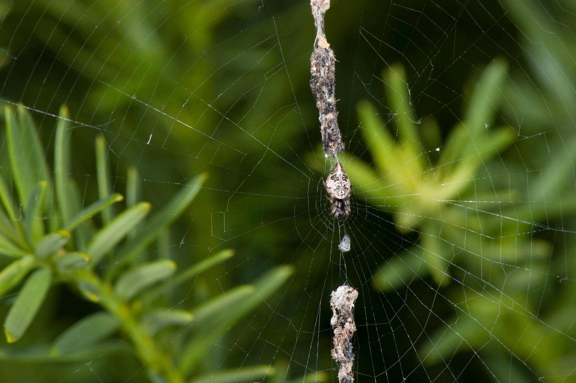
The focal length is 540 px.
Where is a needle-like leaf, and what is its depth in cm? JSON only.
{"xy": [161, 220], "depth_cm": 7.6}
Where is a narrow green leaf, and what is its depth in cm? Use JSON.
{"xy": [62, 160], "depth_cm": 7.5}
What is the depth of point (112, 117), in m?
0.104
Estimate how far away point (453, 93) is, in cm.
11.1
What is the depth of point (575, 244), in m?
0.093
